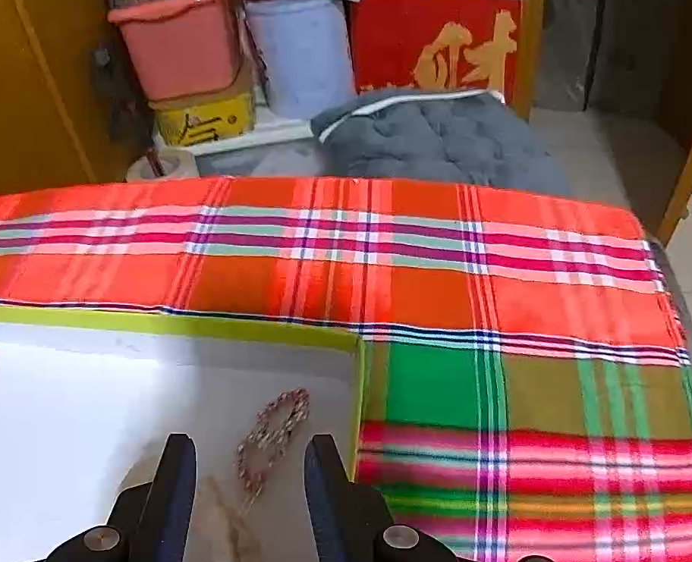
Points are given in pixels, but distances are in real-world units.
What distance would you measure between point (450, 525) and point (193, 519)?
102 mm

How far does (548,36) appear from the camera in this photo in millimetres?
1329

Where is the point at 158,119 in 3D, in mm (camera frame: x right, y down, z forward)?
(-350, -326, 822)

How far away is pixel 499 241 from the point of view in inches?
10.88

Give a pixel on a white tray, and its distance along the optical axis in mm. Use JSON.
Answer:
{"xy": [114, 346], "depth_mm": 212}

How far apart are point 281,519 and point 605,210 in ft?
0.95

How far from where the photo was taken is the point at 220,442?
0.19 meters

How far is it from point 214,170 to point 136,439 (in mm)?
819

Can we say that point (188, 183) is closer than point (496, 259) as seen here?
No

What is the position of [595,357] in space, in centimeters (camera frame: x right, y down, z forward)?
(13.4, 3.5, 22.0)

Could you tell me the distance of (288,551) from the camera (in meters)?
0.16

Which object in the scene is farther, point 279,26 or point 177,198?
point 279,26

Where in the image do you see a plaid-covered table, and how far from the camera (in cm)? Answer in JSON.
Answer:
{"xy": [514, 309], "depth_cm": 24.1}

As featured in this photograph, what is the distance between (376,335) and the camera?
0.758 ft

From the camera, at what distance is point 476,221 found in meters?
0.29

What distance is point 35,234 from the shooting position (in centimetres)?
29.5

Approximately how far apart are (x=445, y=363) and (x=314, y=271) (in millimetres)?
89

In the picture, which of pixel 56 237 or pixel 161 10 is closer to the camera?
pixel 56 237

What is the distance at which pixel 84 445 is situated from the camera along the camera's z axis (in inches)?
7.24

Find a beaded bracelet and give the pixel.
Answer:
(272, 439)
